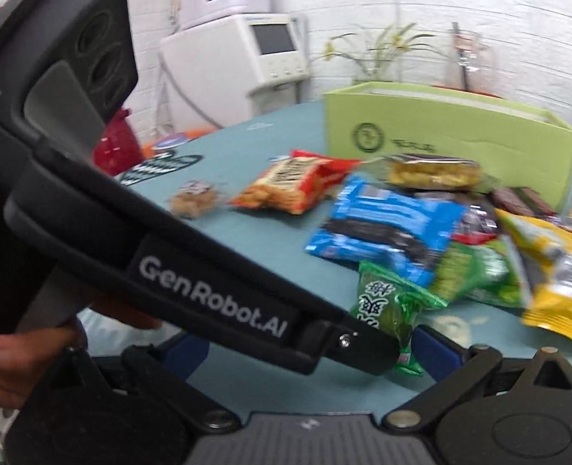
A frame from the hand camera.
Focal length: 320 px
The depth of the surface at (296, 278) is 21.0 cm.
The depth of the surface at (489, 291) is 15.6 cm.
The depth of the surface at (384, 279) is 13.9 cm.
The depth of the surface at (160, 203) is 34.5 cm.
